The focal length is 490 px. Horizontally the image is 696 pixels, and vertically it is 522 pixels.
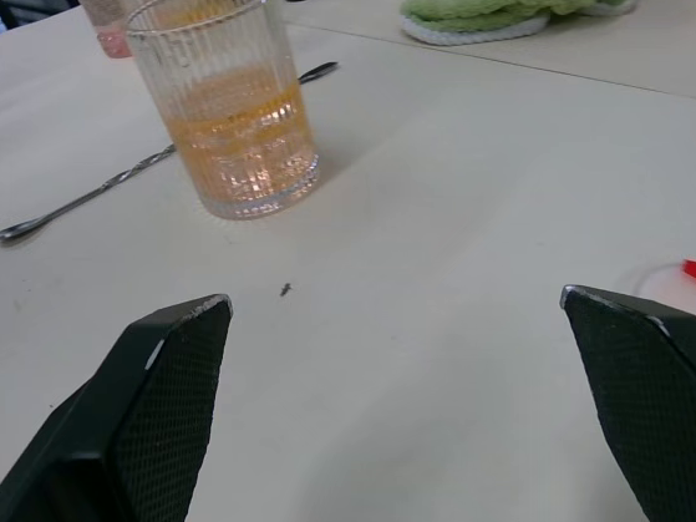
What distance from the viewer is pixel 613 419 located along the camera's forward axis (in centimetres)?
8.6

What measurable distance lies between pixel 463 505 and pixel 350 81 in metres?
0.293

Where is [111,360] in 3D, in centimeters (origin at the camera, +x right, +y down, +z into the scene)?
(-3.3, 1.4, 6.8)

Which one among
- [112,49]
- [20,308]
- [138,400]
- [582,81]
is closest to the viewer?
[138,400]

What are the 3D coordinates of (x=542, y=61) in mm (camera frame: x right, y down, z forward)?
(124, -128, 313)

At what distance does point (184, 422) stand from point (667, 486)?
0.073m

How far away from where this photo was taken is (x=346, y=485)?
13.7 cm

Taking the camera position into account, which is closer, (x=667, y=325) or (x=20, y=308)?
(x=667, y=325)

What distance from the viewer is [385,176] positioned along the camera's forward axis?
0.829 ft

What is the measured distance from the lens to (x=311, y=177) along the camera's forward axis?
0.852ft

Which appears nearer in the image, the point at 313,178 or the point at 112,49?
the point at 313,178

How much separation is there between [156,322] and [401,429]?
9.4 cm

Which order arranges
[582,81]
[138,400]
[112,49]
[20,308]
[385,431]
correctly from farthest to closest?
[112,49]
[582,81]
[20,308]
[385,431]
[138,400]

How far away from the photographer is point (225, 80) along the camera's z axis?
0.685 ft

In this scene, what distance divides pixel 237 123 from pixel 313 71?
169mm

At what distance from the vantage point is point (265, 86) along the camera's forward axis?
219 mm

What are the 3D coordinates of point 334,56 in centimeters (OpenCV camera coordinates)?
(-1.1, -16.2, 38.9)

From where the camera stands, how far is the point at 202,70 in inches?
8.04

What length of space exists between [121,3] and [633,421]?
51.6cm

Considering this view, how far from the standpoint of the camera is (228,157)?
0.234m

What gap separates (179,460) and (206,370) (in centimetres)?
1.8

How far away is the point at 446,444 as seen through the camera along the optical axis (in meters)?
0.141
